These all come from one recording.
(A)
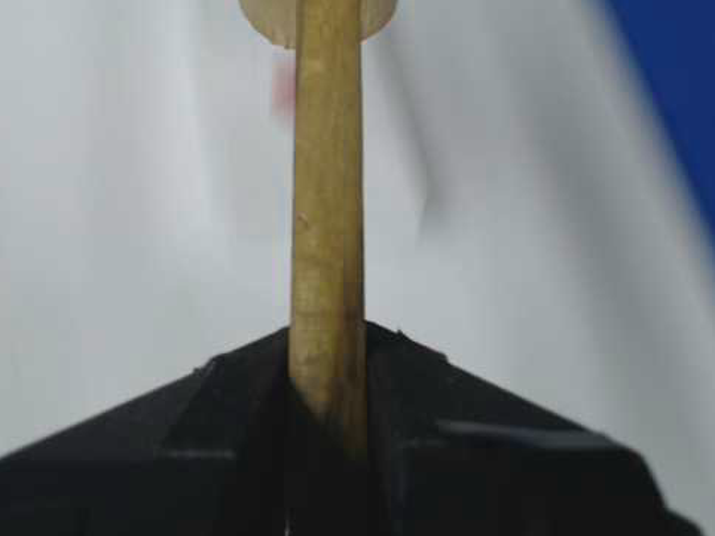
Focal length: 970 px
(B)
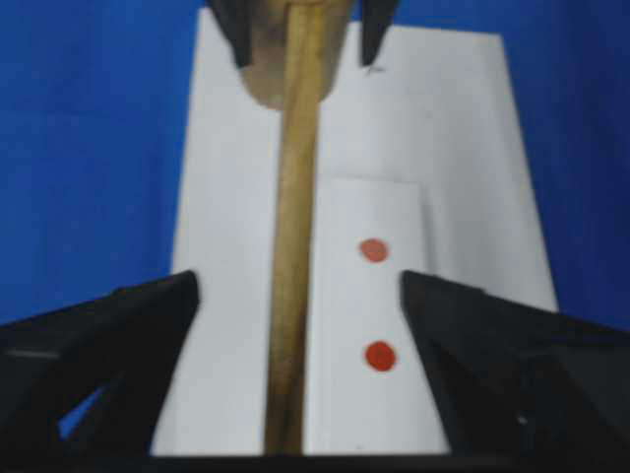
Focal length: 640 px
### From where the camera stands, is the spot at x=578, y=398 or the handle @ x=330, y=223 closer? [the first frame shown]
the handle @ x=330, y=223

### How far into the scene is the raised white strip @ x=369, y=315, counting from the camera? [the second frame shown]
approximately 339 millimeters

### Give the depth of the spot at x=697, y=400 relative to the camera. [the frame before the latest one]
approximately 310 millimeters

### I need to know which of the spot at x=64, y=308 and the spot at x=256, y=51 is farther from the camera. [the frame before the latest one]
the spot at x=256, y=51

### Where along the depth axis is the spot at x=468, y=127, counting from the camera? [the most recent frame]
approximately 424 millimeters

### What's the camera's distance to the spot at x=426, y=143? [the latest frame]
approximately 414 millimeters

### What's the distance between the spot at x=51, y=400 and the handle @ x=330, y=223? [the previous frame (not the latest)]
approximately 187 millimeters

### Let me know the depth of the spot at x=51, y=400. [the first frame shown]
approximately 292 millimeters

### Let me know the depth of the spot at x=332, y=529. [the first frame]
approximately 122 millimeters

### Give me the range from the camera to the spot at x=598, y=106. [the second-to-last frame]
approximately 357 millimeters

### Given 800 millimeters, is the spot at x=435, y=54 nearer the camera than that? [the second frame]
yes

